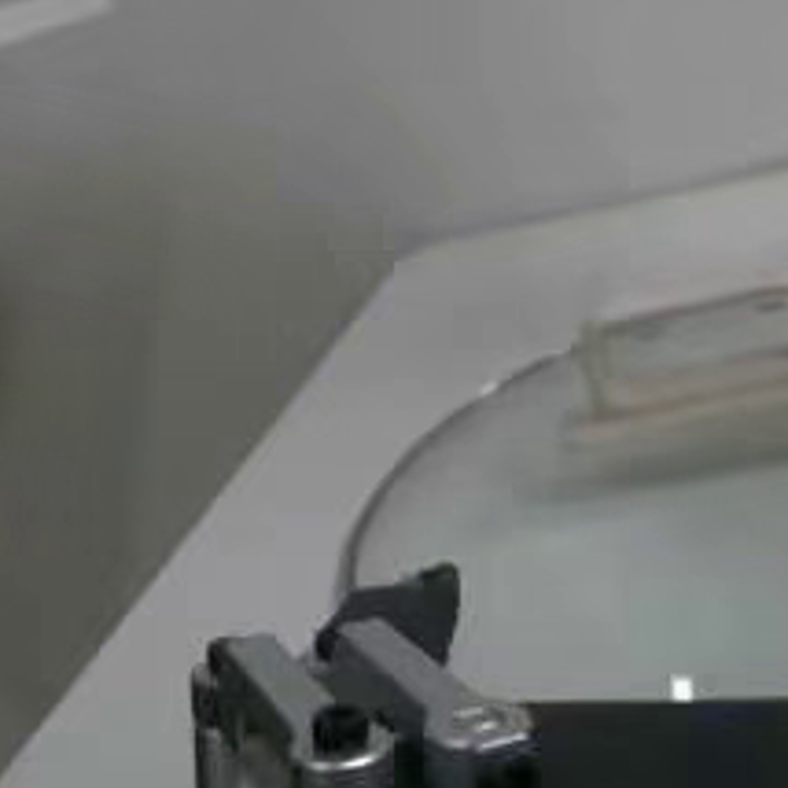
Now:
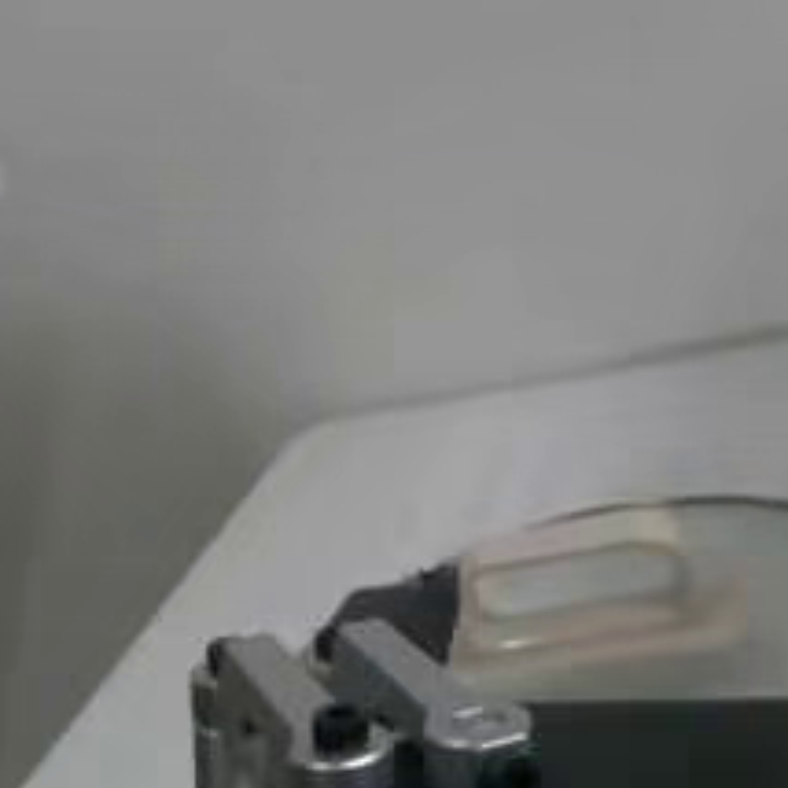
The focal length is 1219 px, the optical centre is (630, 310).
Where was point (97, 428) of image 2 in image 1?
[207, 254]
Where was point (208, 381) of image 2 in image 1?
[312, 204]
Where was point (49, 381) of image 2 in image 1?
[159, 207]
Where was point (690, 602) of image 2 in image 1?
out of view
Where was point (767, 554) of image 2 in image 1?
out of view
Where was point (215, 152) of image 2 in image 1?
out of view
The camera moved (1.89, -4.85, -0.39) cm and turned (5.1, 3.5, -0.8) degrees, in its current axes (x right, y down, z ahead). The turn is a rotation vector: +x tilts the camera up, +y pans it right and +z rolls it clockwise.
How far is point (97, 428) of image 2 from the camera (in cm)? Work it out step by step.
Match in image 1: (207, 254)
Lens distortion: small
Without the rotation = (207, 254) rotated by (-5.1, -3.5, 0.8) degrees = (122, 356)
Shift in y = 356 - 428 = -72 px
Pixels from centre = 356 - 310 = 46 px
Depth = (focal length * move down - pixels from centre * move ahead) / shift = (1219 * (-4.85) - 46 * (-0.39)) / (-72) = (-5912.15 - (-17.94)) / (-72) = -5894.21 / (-72) = 81.9 cm
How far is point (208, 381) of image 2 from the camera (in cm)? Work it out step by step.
Match in image 1: (312, 204)
Lens distortion: small
Without the rotation = (312, 204) rotated by (-5.1, -3.5, 0.8) degrees = (233, 307)
Shift in y = 307 - 381 = -74 px
Pixels from centre = 307 - 310 = -3 px
Depth = (focal length * move down - pixels from centre * move ahead) / shift = (1219 * (-4.85) - (-3) * (-0.39)) / (-74) = (-5912.15 - 1.17) / (-74) = -5913.32 / (-74) = 79.9 cm
